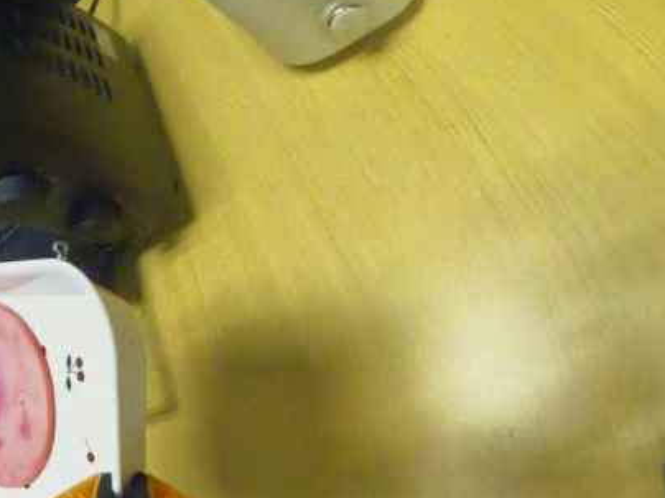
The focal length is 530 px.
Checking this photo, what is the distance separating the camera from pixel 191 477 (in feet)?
1.001

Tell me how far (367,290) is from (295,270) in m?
0.054

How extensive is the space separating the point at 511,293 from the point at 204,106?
0.989 feet

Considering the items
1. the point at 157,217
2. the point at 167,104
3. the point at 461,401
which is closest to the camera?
the point at 461,401

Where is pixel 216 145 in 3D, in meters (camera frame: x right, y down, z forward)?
(-0.088, -0.094, 0.405)

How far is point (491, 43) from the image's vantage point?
325mm

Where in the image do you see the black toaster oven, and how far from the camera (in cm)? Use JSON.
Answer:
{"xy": [43, 130], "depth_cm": 26.0}

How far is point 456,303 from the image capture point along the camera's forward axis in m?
0.279

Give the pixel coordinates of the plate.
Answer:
[106, 368]

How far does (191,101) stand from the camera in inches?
17.09

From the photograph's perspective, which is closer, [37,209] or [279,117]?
[37,209]

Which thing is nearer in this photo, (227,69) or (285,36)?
(285,36)

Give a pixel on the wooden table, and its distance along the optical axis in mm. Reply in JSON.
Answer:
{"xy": [520, 204], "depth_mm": 282}

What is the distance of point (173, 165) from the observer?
41.9cm

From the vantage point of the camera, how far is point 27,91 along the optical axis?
10.49 inches

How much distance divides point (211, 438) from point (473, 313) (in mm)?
182

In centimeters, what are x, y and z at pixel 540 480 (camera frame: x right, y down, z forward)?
(11.3, 12.1, 22.0)

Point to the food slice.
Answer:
(2, 393)

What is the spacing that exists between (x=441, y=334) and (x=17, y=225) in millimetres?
261

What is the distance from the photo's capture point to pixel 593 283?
0.248 metres

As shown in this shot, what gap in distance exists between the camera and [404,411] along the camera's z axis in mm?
268
